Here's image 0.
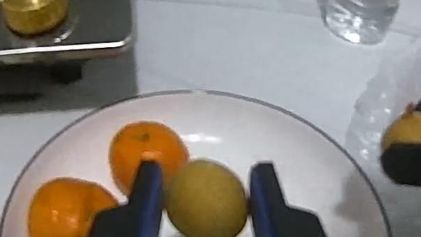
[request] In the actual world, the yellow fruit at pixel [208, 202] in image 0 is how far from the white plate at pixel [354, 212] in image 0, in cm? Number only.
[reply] 11.4
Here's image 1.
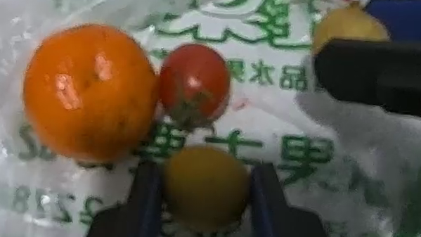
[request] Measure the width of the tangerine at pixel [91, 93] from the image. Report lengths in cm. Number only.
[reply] 4.2
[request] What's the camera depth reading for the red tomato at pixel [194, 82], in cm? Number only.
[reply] 14.0
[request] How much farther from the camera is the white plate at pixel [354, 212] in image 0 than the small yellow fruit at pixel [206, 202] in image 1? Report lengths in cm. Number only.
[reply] 8.4
